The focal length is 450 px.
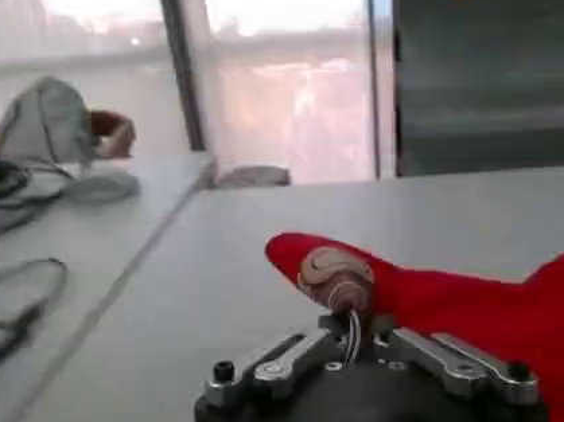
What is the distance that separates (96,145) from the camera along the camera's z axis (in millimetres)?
1445

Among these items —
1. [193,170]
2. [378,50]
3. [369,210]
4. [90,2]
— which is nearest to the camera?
[369,210]

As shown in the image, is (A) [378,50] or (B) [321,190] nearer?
(B) [321,190]

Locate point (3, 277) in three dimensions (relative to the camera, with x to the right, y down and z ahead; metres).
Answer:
(-0.279, 0.067, 0.477)

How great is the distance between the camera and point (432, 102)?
1.256 meters

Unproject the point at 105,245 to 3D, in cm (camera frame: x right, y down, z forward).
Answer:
(-19.5, 3.9, 52.0)

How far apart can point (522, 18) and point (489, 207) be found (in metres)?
1.107

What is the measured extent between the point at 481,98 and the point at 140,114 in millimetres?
1270

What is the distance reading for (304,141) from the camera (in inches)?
68.17

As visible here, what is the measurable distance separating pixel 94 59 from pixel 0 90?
41.1 centimetres

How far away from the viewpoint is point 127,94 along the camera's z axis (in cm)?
179.2

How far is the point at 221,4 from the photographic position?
62.90 inches

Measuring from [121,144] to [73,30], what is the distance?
67.5 cm

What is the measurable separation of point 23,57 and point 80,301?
1710 mm

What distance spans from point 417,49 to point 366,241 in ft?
3.638

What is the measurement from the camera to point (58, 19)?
5.614 feet

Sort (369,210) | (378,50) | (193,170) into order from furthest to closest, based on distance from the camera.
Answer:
1. (378,50)
2. (193,170)
3. (369,210)

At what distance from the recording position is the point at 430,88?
4.610 feet

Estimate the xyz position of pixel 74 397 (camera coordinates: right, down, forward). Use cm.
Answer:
(-13.6, 12.4, 30.8)

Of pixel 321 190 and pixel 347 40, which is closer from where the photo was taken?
pixel 321 190

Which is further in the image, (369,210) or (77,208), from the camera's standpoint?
(77,208)

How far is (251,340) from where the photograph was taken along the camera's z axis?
335mm

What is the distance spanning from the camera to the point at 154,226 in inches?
21.65
